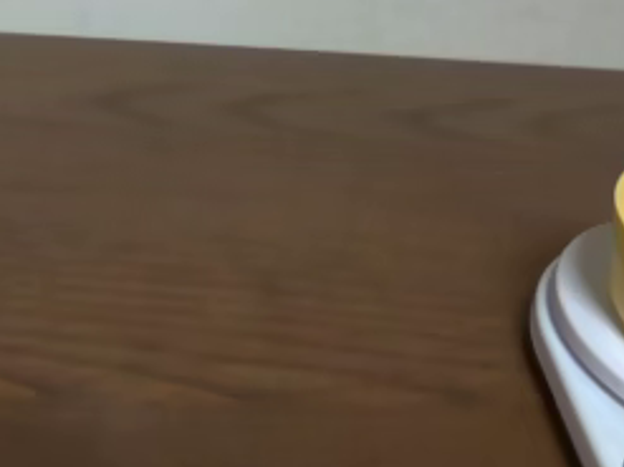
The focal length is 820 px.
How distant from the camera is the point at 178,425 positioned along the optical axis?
306 millimetres

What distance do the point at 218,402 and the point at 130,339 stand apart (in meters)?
0.049

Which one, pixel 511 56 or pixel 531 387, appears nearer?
pixel 531 387

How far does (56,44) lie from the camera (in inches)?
22.09

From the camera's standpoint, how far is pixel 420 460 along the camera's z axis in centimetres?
31.0

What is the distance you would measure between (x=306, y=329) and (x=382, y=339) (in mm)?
33

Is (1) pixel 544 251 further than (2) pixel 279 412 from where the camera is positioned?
Yes

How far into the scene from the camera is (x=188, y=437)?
0.989ft

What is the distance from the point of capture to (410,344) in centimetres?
36.0

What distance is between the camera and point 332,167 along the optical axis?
0.470 meters

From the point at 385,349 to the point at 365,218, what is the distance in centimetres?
9.7

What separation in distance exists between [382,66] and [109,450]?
38.4 centimetres

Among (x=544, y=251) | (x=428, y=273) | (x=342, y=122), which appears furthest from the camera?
(x=342, y=122)

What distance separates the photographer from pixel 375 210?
442 millimetres

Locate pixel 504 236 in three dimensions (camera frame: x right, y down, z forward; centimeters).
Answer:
(9.9, 0.1, 43.8)

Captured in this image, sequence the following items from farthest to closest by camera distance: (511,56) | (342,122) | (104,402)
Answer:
1. (511,56)
2. (342,122)
3. (104,402)

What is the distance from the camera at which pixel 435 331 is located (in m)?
0.369

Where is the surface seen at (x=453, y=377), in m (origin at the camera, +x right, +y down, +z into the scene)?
(0.057, 0.059, 0.348)

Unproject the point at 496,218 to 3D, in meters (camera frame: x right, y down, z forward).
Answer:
(0.098, -0.009, 0.451)

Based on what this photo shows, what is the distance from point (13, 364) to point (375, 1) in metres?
0.397

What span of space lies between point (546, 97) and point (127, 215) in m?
0.330

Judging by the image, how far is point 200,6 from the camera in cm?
58.4
